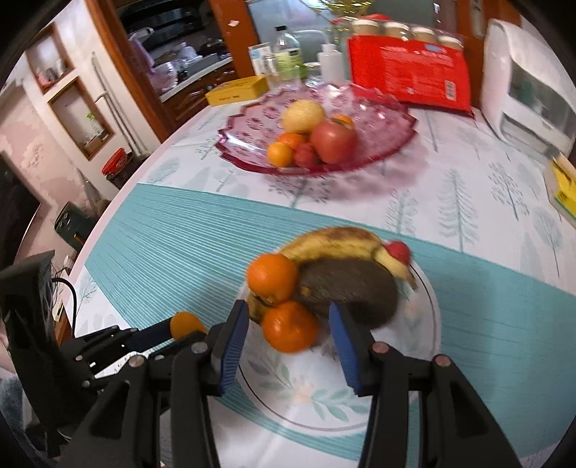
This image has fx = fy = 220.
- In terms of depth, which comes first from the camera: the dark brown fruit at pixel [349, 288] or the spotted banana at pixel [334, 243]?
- the dark brown fruit
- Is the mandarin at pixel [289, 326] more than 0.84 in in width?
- yes
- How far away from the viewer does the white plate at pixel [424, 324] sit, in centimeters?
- about 16.5 cm
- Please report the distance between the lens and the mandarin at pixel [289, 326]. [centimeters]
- about 15.8 cm
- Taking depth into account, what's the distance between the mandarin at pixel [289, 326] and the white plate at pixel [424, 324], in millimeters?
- about 125 mm
